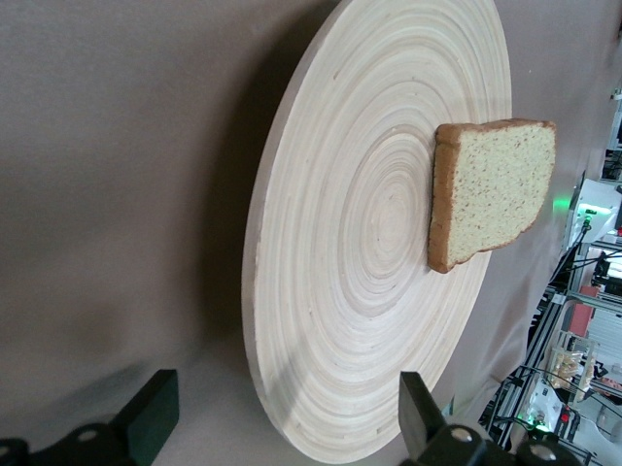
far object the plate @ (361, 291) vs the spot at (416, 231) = spot at (416, 231)
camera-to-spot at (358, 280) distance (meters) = 0.24
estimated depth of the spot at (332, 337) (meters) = 0.22
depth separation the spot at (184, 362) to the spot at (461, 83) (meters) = 0.10
